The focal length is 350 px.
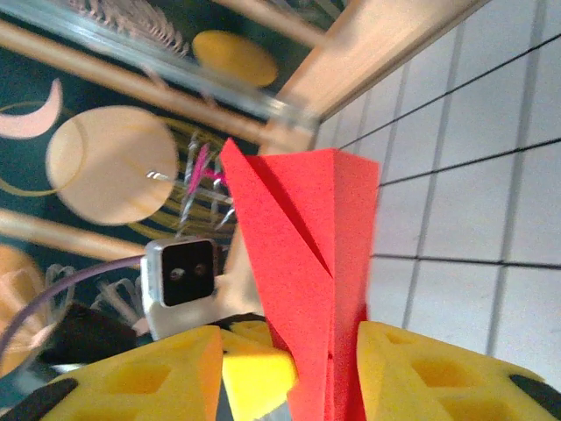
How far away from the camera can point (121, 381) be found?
0.227 feet

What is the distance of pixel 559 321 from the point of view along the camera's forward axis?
0.23 meters

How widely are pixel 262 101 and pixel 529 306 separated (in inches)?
26.95

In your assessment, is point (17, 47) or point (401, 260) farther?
point (17, 47)

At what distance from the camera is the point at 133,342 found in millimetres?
271

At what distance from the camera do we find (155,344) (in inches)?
3.10

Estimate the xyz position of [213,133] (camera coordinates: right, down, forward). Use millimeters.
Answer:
(-154, -185, 798)

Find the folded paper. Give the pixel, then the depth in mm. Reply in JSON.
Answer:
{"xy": [298, 238], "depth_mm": 168}

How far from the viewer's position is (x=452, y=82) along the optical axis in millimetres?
405

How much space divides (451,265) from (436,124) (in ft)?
0.58

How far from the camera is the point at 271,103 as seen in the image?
81.4cm

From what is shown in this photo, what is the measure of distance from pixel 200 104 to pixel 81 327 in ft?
2.09

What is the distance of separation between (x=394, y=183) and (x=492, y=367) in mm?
413

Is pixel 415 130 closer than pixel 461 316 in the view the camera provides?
No

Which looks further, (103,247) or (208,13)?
(103,247)

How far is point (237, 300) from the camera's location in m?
0.78

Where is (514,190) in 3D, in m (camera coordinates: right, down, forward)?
(0.197, -0.020, 0.288)

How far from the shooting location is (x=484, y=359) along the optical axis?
6.8cm
